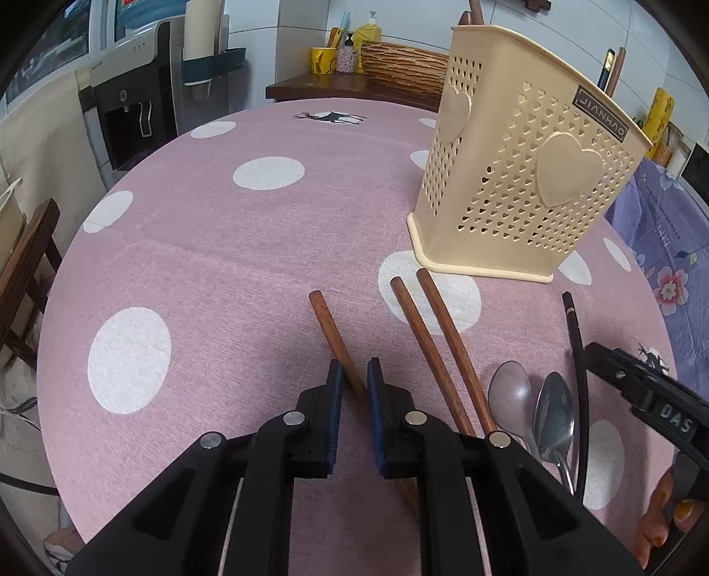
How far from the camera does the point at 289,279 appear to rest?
160 millimetres

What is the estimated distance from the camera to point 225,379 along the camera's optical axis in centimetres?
11.9

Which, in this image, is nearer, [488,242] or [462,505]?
[462,505]

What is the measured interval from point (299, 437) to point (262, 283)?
0.106 meters

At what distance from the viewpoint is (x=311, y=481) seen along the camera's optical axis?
0.098 m

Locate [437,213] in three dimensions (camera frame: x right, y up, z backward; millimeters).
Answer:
(49, 50, -153)

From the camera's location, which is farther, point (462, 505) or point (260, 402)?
point (260, 402)

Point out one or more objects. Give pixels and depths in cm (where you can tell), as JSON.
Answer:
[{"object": "black chopstick", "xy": [576, 354], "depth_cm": 14.6}, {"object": "round table", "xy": [199, 231], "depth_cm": 17.6}, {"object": "woven basket", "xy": [399, 61]}, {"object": "cream perforated utensil holder", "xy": [523, 186], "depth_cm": 12.0}, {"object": "water dispenser", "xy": [132, 106]}, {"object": "wooden chair", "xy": [26, 262]}]

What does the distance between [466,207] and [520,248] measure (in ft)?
0.197

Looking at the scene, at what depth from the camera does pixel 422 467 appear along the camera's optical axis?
60 millimetres

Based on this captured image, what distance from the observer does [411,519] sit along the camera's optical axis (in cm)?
9.0

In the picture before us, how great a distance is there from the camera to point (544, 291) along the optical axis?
0.185 meters

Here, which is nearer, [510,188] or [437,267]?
[510,188]

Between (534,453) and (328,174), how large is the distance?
0.271 m

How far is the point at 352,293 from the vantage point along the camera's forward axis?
0.522 feet

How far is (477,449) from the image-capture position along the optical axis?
0.218ft

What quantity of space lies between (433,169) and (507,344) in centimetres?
12.3

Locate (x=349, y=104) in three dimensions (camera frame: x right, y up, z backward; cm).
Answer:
(-1.0, 36.0, -41.5)
